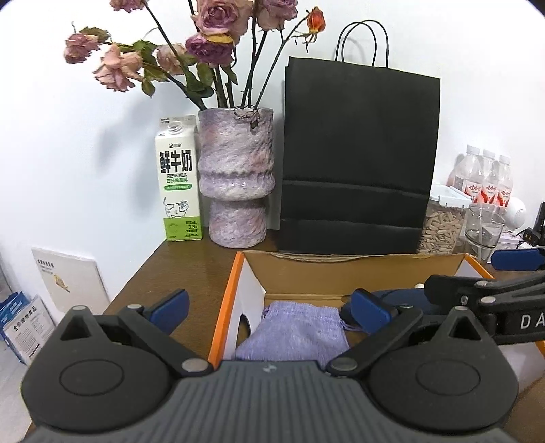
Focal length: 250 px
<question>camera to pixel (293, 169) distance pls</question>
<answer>15.4 inches, roughly.</answer>
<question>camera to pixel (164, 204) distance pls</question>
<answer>17.5 inches, roughly.</answer>
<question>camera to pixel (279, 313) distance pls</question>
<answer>11.2 inches, roughly.</answer>
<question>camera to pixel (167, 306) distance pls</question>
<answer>4.5 inches, roughly.</answer>
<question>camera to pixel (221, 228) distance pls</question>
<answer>17.6 inches, roughly.</answer>
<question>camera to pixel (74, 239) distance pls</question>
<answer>25.3 inches, roughly.</answer>
